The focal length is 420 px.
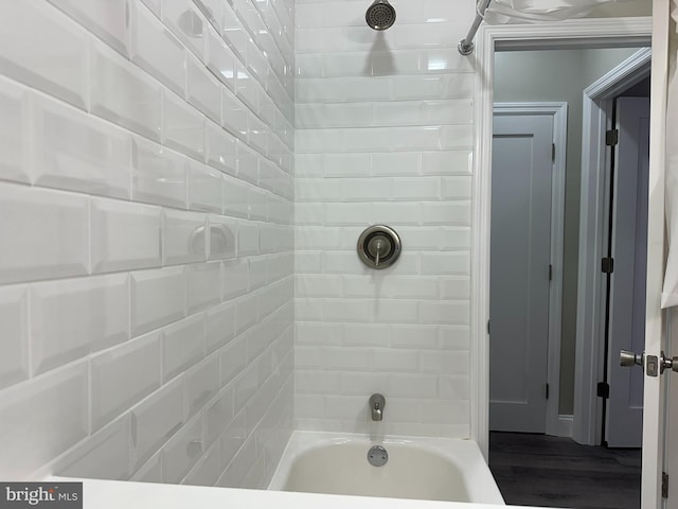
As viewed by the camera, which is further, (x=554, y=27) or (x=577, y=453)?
(x=577, y=453)

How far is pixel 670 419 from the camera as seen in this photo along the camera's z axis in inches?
50.6

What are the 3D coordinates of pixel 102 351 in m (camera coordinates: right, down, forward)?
(-0.29, 0.12, 0.52)

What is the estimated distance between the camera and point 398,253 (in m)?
1.64

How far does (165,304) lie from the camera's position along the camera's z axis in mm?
675

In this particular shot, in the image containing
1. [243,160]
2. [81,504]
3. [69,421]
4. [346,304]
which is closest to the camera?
[81,504]

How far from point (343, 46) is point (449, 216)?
785 mm

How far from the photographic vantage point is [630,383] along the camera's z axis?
2.68 m

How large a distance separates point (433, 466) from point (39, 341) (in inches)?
59.2

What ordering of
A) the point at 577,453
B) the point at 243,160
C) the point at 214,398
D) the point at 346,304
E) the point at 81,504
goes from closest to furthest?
the point at 81,504
the point at 214,398
the point at 243,160
the point at 346,304
the point at 577,453

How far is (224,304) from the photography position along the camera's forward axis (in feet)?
3.00

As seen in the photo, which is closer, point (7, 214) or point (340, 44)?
point (7, 214)

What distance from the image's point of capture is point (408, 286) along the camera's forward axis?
1.66m

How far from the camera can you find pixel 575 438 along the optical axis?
2.79 m

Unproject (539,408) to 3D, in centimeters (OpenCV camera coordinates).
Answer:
(136, 105, 285)

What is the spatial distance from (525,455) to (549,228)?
1.45 m

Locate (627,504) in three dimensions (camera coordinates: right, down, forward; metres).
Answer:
(1.50, 1.30, 2.19)

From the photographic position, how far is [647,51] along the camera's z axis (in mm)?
2156

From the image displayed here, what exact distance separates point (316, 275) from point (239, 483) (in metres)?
0.82

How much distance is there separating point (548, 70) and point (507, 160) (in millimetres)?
628

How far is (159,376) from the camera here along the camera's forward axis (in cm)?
66

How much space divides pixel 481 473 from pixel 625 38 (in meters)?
1.66

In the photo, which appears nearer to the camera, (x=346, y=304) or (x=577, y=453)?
(x=346, y=304)
